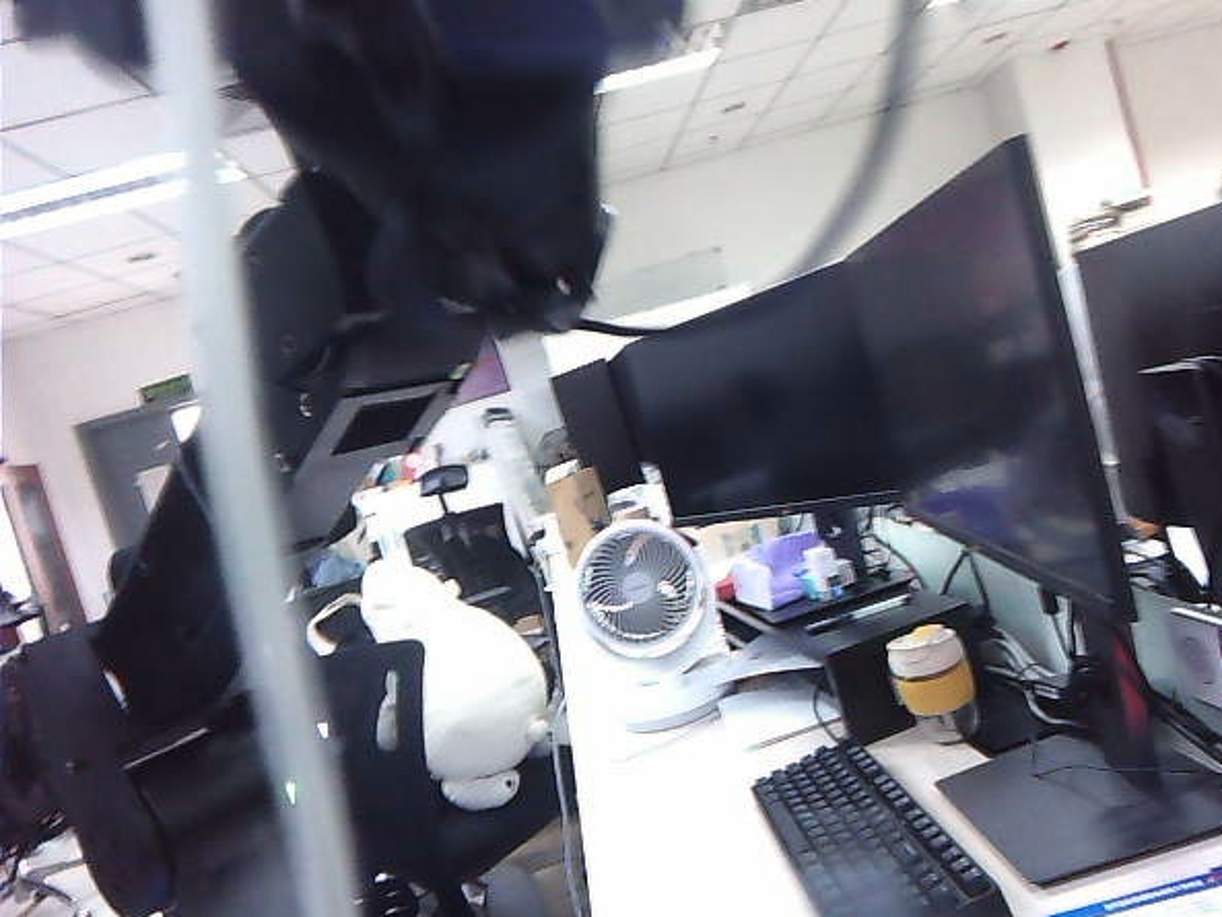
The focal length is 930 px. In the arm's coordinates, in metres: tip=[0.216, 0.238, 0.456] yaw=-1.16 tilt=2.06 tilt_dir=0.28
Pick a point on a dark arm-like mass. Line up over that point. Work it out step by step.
Dark arm-like mass: pixel (415, 134)
Going straight down, the gripper lands: below the picture
Gap right in the picture ≈ -0.012 m
Gap up in the picture ≈ 0.058 m
Picture right, in the arm's axes = (cos(yaw), sin(yaw)) = (cos(-1.16), sin(-1.16)) = (0.399, -0.917)
Picture up, in the arm's axes = (-sin(yaw), cos(yaw)) = (0.917, 0.399)
Move = gap right × picture right + gap up × picture up = -0.012 × (0.399, -0.917) + 0.058 × (0.917, 0.399) = (0.048, 0.034) m
New position = tip + move = (0.216, 0.238) + (0.048, 0.034) = (0.264, 0.272) m
Length of the move = √(0.048² + 0.034²) = 0.059 m
Lined up to begin with (within 0.02 m)? 0.059 ≥ 0.02, so no
